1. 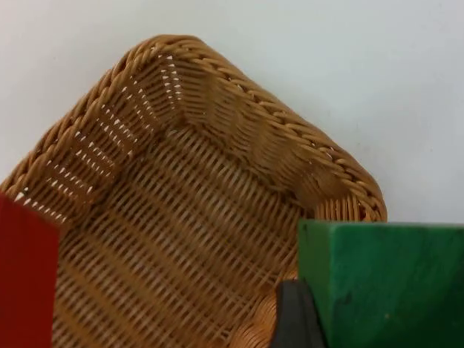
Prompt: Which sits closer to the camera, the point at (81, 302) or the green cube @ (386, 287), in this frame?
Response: green cube @ (386, 287)

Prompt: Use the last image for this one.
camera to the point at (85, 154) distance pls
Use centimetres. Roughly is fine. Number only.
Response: 30

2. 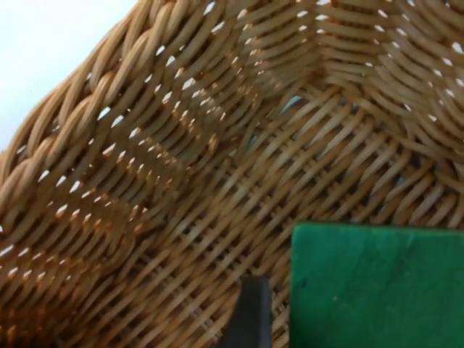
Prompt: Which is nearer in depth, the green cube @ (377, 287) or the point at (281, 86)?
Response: green cube @ (377, 287)

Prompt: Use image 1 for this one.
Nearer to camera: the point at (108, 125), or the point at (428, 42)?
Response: point at (108, 125)

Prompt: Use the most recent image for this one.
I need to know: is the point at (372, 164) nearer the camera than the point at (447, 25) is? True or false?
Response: False.

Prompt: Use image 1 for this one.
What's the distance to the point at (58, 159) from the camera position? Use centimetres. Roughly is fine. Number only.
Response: 29

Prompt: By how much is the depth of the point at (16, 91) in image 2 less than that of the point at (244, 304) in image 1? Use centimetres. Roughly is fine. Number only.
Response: 11

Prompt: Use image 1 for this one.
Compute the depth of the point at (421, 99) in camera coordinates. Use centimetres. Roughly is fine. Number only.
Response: 35

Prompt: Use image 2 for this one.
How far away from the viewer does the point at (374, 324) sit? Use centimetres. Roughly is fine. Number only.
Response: 11

